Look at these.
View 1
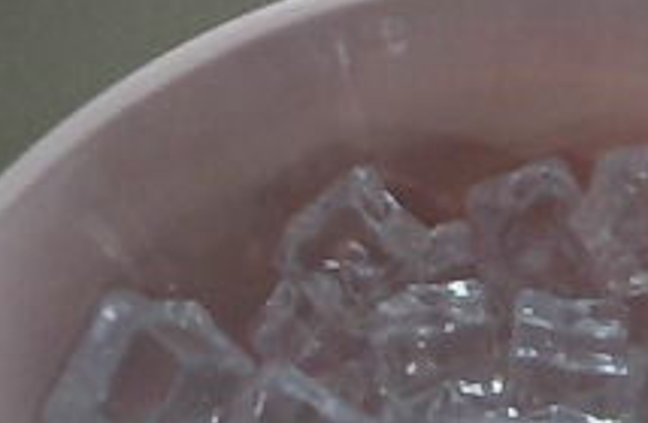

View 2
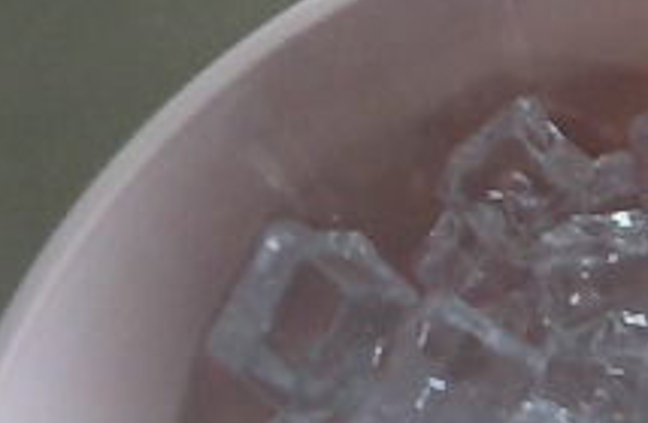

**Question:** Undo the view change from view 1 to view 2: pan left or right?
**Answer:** right

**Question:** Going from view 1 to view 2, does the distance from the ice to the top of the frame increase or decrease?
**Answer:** decrease

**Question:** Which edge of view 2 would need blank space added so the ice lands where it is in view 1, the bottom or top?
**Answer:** top

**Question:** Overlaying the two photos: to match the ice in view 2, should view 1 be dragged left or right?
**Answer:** right

